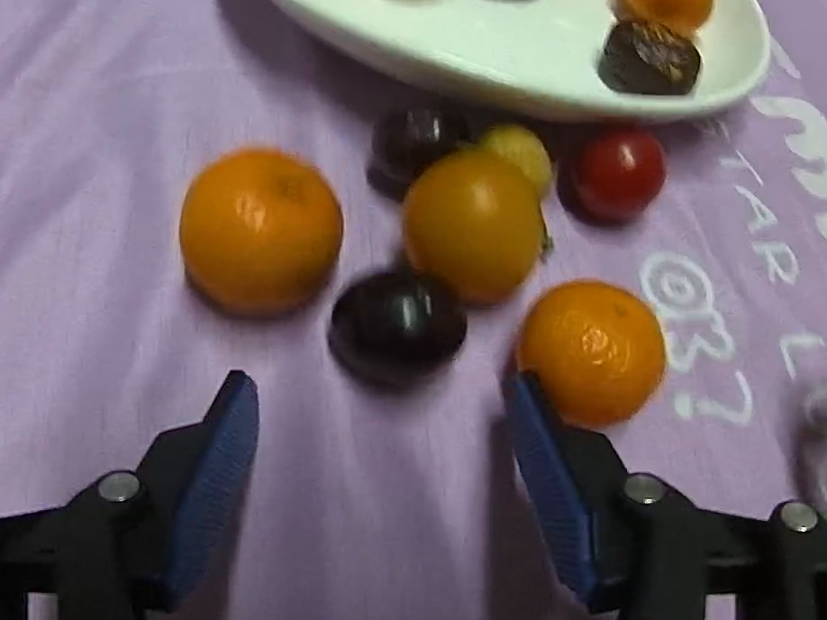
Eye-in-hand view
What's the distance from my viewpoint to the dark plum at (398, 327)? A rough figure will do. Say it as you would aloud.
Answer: twelve centimetres
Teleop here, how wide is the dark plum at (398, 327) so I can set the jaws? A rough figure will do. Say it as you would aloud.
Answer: three centimetres
